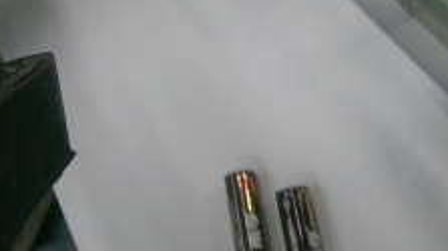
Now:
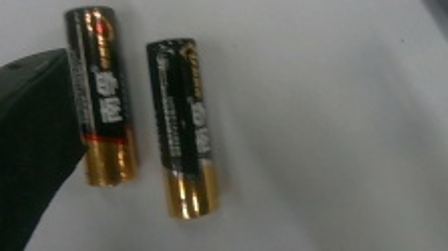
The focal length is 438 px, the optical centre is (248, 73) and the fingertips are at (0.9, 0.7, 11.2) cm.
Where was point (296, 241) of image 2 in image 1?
out of view
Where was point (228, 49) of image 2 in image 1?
[332, 189]
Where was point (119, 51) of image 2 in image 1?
[259, 198]
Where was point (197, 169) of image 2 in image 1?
out of view
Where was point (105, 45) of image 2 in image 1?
[250, 195]
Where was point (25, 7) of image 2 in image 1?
[201, 174]
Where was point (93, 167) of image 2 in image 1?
out of view
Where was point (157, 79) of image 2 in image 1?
[284, 215]
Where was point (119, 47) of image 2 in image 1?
[259, 195]
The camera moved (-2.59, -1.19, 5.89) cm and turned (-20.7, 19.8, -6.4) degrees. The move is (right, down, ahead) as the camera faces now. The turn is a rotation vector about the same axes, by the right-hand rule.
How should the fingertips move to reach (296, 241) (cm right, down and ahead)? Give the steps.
In image 1: out of view, so can't triangulate
Estimated depth: about 12.8 cm
Right of the camera = (x - centre x) * depth / focal length = (296 - 248) * 12.8 / 438 = 1.4 cm
Down from the camera = (y - centre y) * depth / focal length = (241 - 73) * 12.8 / 438 = 4.9 cm
From the fingertips = (right, down, depth) - fingertips = (1.4, 4.9, 12.8) - (0.9, 0.7, 11.2) = (0.5, 4.2, 1.6) cm
Would the fingertips close on that exact spot? no
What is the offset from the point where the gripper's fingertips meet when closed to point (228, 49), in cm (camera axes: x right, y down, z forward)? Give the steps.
In image 1: (332, 189)
Lens distortion: small
With the camera's turn undone = (332, 189) rotated by (20.7, -19.8, 6.4) degrees = (173, 27)
Parallax in x = 173 - 228 = -55 px
Pixels from centre = 173 - 248 = -75 px
Depth = (focal length * move right - pixels from centre * move ahead) / parallax = (438 * (-2.59) - (-75) * 5.89) / (-55) = (-1134.42 - (-441.75)) / (-55) = -692.67 / (-55) = 12.6 cm
Right of the camera = (x - centre x) * depth / focal length = (228 - 248) * 12.6 / 438 = -0.6 cm
Down from the camera = (y - centre y) * depth / focal length = (49 - 73) * 12.6 / 438 = -0.7 cm
From the fingertips = (right, down, depth) - fingertips = (-0.6, -0.7, 12.6) - (0.9, 0.7, 11.2) = (-1.5, -1.4, 1.4) cm
Would the fingertips close on that exact spot? no
